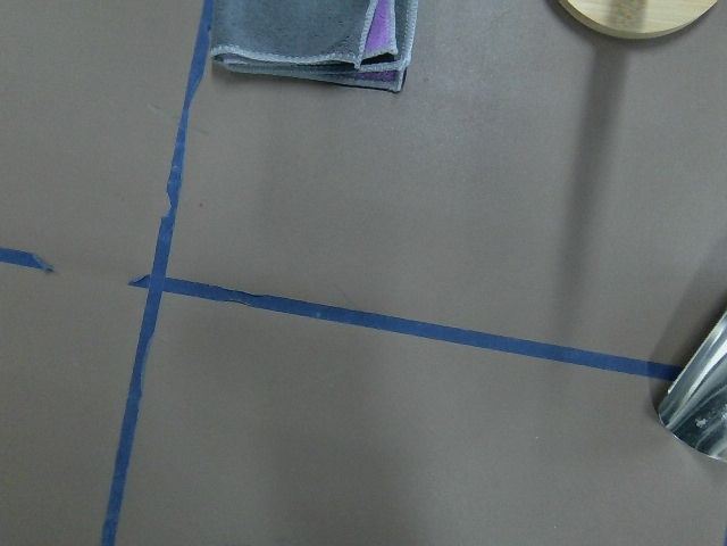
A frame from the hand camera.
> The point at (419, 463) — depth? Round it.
0.35 meters.
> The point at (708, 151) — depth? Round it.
0.34 meters.
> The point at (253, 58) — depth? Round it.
0.34 meters.
